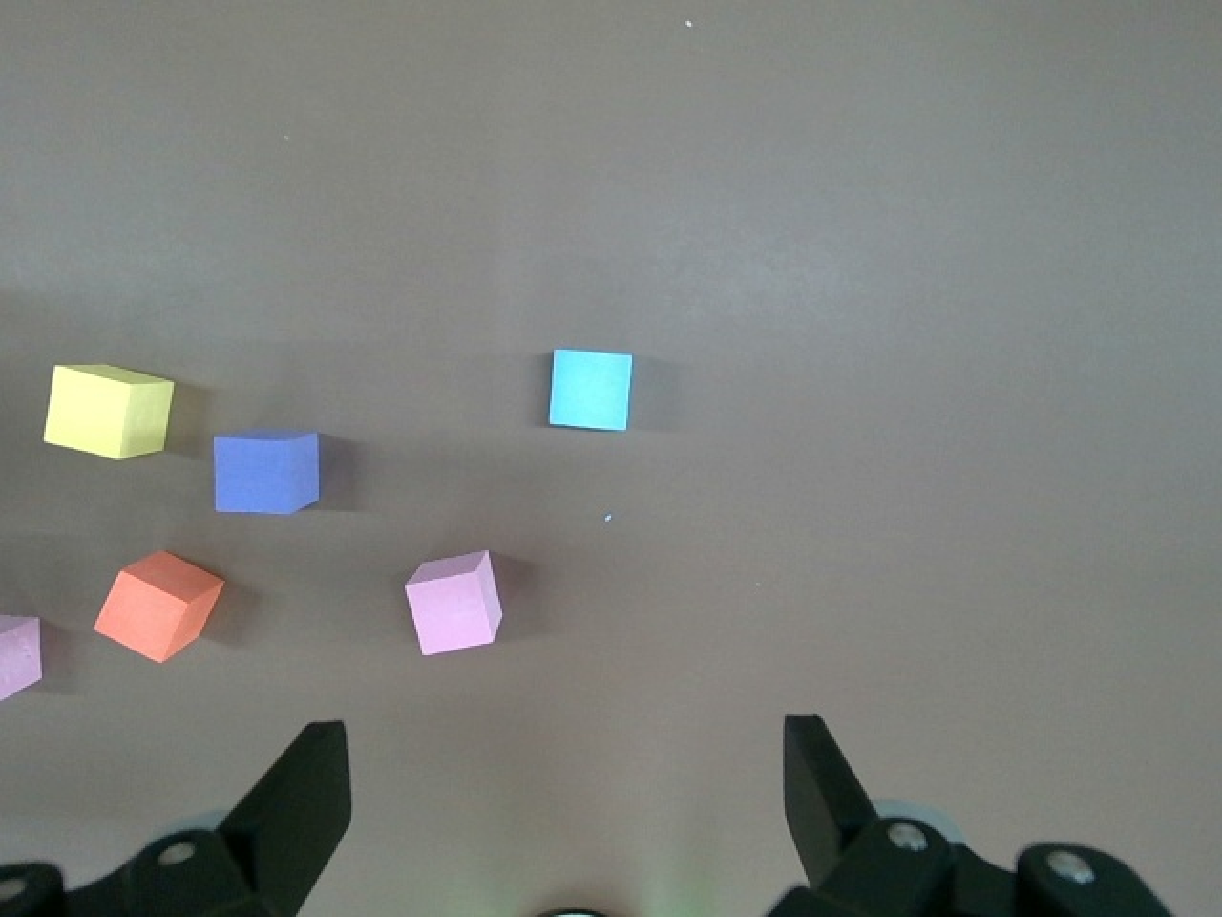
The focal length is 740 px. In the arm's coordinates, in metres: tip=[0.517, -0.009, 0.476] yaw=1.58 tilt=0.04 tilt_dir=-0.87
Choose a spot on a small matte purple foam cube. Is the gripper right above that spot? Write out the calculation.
Small matte purple foam cube: at (451, 593)
Going straight down, the gripper lands at: (615, 452)
Gap right in the picture ≈ -0.130 m
Gap up in the picture ≈ -0.104 m
Picture right, in the arm's axes = (cos(yaw), sin(yaw)) = (cos(1.58), sin(1.58)) = (-0.009, 1.000)
Picture up, in the arm's axes = (-sin(yaw), cos(yaw)) = (-1.000, -0.009)
Move = gap right × picture right + gap up × picture up = -0.130 × (-0.009, 1.000) + (-0.104) × (-1.000, -0.009) = (0.105, -0.129) m
New position = tip + move = (0.517, -0.009) + (0.105, -0.129) = (0.622, -0.138) m
Distance to move = √(0.105² + (-0.129)²) = 0.166 m
Lined up (within 0.02 m)? 0.166 ≥ 0.02, so no
